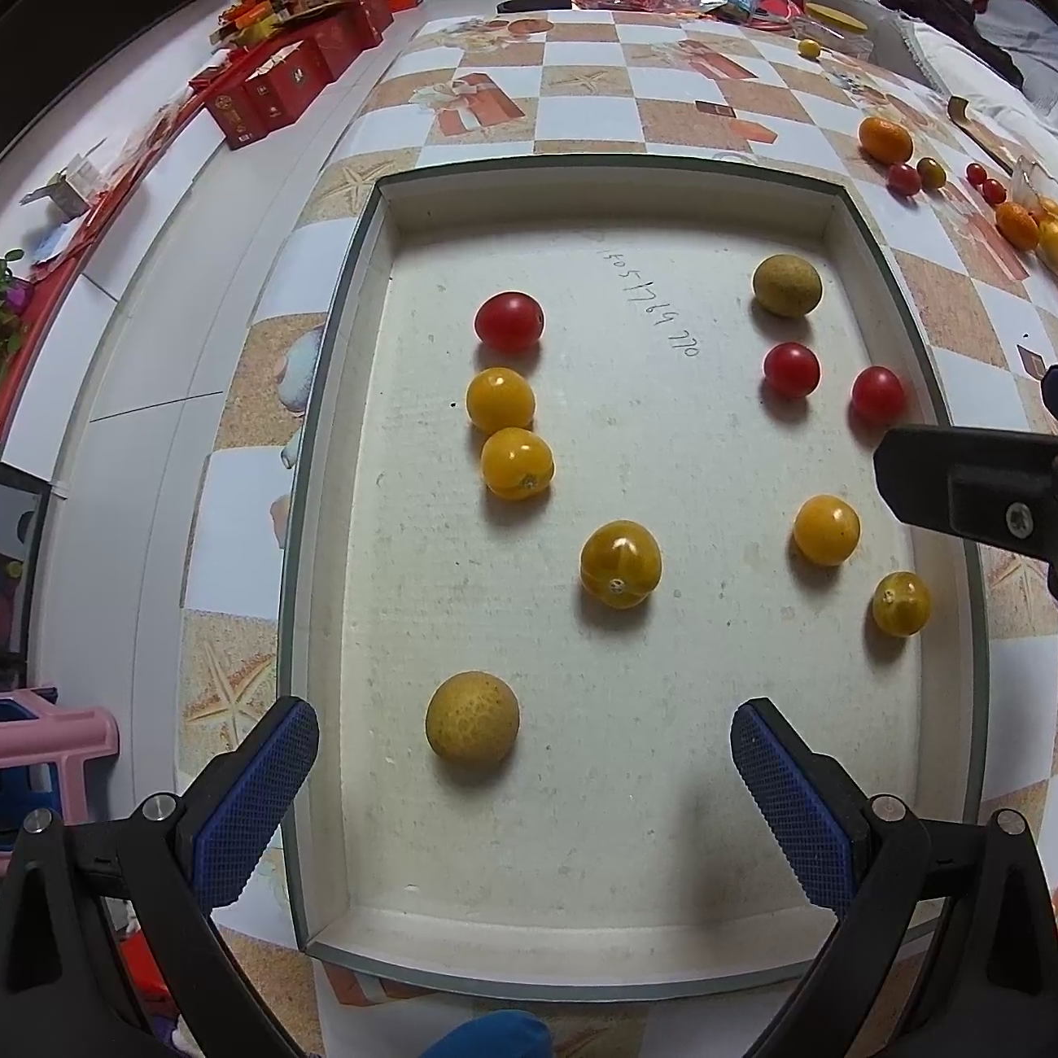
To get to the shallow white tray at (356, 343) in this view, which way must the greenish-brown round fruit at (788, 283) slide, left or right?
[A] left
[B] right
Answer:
A
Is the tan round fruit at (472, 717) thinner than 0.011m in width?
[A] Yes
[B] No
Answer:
B
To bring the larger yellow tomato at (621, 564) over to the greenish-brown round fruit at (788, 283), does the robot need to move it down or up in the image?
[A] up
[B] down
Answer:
A
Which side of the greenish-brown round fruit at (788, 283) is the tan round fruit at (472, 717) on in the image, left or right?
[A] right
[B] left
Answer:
B
